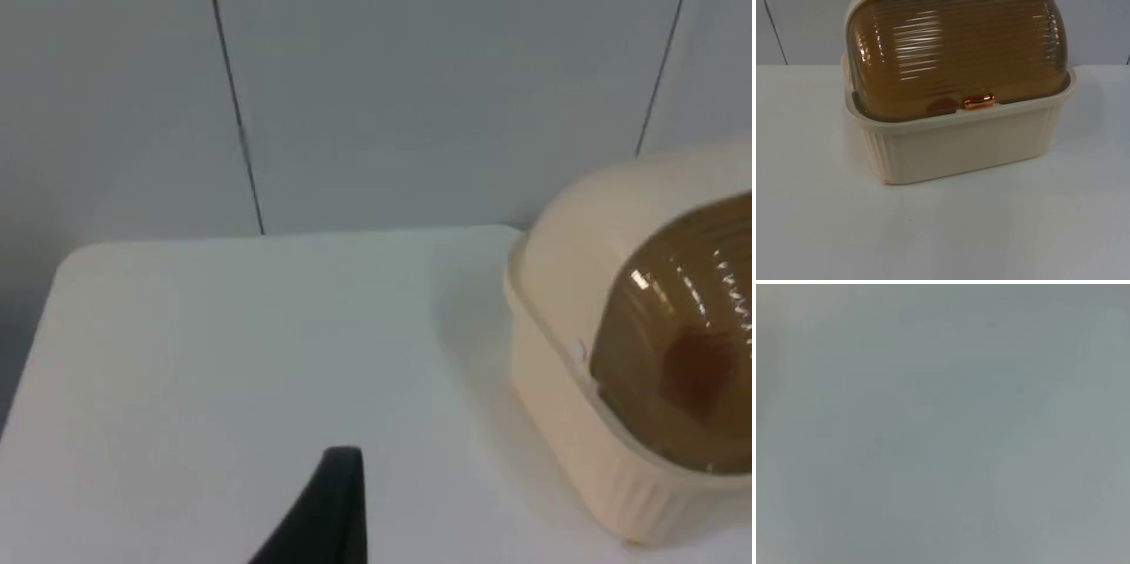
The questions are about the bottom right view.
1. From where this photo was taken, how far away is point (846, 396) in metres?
0.611
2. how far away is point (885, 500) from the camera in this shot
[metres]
0.545
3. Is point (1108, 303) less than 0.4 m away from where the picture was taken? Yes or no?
No.
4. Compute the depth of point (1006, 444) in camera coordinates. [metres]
0.588
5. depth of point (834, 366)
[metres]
0.631
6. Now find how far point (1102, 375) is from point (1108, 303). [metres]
0.104
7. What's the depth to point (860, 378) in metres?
0.625
